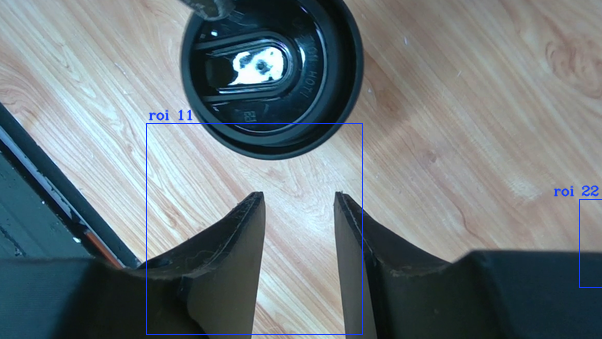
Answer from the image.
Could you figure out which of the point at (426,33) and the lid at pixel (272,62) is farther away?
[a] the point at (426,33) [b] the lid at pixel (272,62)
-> [a]
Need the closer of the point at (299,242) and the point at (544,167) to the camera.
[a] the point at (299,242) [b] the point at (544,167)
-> [b]
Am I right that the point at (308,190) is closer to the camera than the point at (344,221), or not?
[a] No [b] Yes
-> [a]
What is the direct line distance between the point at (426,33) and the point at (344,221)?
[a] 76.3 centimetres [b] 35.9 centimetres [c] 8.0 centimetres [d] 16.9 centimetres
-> [d]
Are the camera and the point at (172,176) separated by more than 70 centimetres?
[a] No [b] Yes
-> [a]
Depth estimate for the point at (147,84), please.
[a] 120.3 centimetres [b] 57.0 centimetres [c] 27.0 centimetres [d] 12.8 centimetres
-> [c]
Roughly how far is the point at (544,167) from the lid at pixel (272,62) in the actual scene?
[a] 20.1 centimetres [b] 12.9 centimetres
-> [a]
